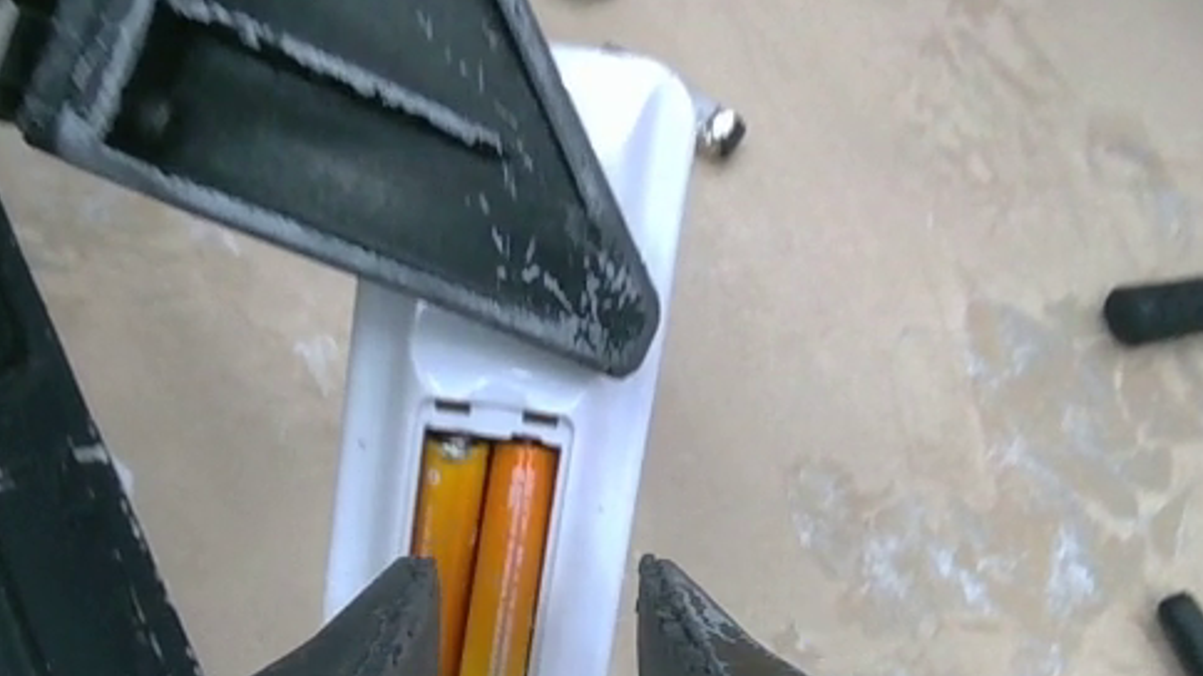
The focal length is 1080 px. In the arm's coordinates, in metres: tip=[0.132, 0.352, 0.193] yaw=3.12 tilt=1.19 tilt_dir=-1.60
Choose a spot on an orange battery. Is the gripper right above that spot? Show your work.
Orange battery: at (520, 473)
Going straight down, the gripper lands at: (538, 614)
Gap right in the picture ~ -0.002 m
Gap up in the picture ~ 0.020 m
Picture right, in the arm's axes = (cos(yaw), sin(yaw)) = (cos(3.12), sin(3.12)) = (-1.000, 0.022)
Picture up, in the arm's axes = (-sin(yaw), cos(yaw)) = (-0.022, -1.000)
Move = gap right * picture right + gap up * picture up = -0.002 * (-1.000, 0.022) + 0.020 * (-0.022, -1.000) = (0.002, -0.020) m
New position = tip + move = (0.132, 0.352) + (0.002, -0.020) = (0.134, 0.332) m
Length of the move = sqrt(0.002**2 + (-0.020)**2) = 0.02010 m
Lined up (within 0.02 m)? 0.02010 >= 0.02, so no
